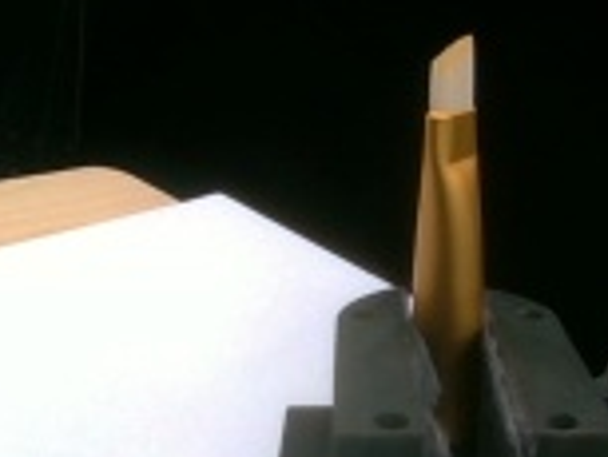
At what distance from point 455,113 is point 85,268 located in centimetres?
39.9

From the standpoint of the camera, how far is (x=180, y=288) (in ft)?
1.57

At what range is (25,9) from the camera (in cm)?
140.1

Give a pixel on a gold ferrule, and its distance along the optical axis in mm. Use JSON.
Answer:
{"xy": [447, 232], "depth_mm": 92}

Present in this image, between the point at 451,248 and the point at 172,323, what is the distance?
36.1cm

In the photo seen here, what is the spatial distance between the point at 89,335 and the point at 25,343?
0.03 meters

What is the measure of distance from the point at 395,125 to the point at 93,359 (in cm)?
93.9

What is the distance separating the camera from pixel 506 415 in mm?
79

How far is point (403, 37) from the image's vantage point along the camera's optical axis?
1252mm

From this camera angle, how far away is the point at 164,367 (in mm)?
401

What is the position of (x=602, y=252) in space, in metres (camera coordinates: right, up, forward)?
(0.403, -0.033, 1.142)

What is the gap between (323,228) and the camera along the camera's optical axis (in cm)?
139.3

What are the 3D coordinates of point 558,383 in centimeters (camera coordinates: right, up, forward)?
(2.5, -1.5, 8.2)

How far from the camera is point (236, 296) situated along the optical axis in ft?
1.59

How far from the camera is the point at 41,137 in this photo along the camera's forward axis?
1507 mm

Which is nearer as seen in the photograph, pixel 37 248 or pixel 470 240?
pixel 470 240

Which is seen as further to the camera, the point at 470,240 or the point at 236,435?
the point at 236,435
